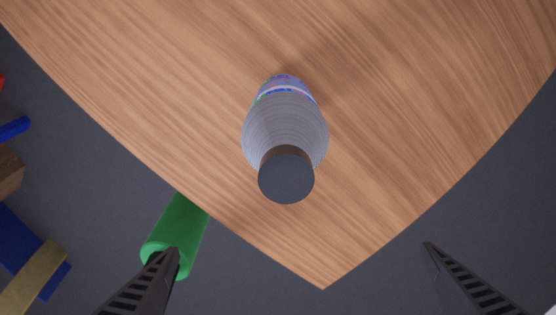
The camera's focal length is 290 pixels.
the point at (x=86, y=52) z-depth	31 centimeters
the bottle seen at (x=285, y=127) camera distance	17 centimeters
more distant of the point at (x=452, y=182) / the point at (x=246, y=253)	The point at (x=246, y=253)
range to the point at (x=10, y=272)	127 centimeters
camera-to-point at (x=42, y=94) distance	122 centimeters
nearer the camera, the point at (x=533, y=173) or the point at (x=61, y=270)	The point at (x=533, y=173)
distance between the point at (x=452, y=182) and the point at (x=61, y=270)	246 centimeters
